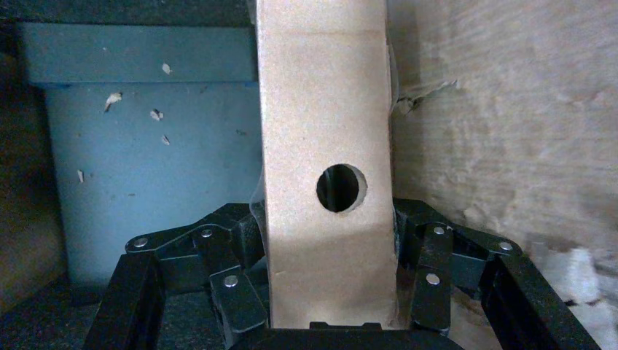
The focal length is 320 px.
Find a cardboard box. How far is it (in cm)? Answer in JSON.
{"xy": [324, 131], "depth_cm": 12.2}
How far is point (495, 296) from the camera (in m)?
0.102
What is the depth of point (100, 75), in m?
0.220
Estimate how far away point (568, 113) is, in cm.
9.3
